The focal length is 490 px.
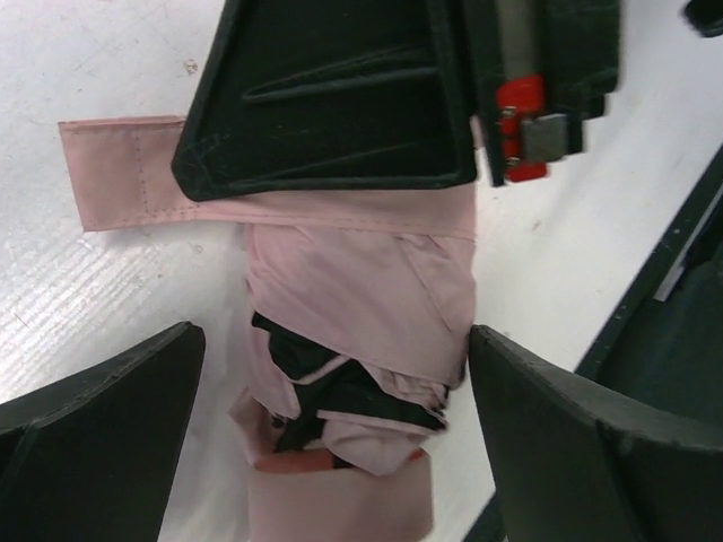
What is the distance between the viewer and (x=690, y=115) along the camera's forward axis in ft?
0.833

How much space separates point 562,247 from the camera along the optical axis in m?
0.217

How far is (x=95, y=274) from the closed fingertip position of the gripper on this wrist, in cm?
7.6

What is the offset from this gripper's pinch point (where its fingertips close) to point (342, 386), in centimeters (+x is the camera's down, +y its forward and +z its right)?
(1.2, -1.7, 0.4)

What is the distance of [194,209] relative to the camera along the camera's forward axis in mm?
142

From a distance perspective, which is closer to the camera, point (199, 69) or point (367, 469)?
point (367, 469)

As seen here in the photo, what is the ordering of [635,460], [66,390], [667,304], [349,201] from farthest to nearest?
[667,304]
[349,201]
[66,390]
[635,460]

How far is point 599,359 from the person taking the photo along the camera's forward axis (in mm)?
232

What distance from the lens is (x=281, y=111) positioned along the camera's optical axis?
0.369 ft

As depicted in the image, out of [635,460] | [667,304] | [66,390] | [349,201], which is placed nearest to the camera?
[635,460]

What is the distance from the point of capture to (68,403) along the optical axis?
84mm

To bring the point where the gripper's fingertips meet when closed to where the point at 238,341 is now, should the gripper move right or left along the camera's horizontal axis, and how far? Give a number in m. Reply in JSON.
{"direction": "left", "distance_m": 0.032}

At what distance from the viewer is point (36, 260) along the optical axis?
0.144m

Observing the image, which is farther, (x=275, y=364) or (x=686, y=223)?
(x=686, y=223)

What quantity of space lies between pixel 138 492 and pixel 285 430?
0.045 m

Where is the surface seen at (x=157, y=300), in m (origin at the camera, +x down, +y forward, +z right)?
(0.010, 0.155, -0.066)

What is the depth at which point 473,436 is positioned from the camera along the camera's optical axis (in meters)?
0.195

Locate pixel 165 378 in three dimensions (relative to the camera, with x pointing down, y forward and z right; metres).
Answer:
(0.027, 0.120, -0.049)

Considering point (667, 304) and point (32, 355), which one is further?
point (667, 304)

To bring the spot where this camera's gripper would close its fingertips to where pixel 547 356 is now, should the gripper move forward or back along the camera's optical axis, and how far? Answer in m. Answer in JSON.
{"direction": "forward", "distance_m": 0.062}

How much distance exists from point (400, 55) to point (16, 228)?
124mm

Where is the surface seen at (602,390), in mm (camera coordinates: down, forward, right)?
(23, 94, 46)

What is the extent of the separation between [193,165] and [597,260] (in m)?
0.181

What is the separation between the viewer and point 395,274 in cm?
12.9

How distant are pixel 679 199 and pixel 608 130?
2.17 inches

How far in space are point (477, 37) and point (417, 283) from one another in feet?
0.216

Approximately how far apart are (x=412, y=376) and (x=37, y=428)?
0.086 m
